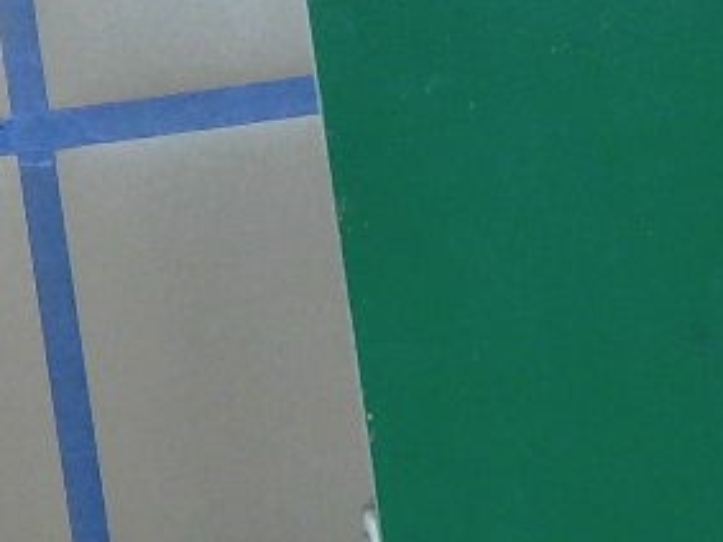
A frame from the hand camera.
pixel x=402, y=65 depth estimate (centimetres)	22.4
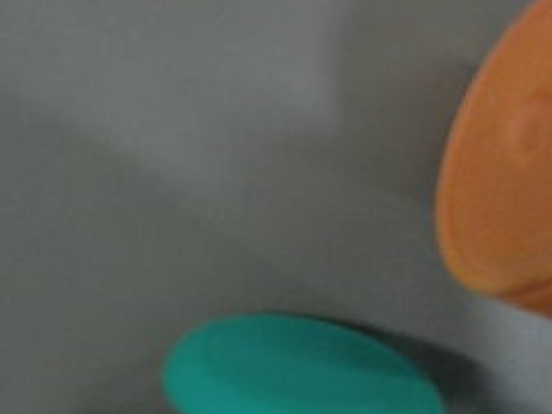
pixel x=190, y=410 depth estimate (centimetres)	12.4
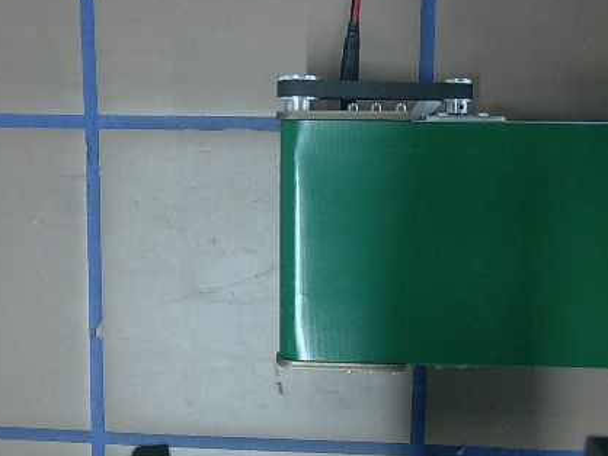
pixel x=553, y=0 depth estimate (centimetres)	45.1
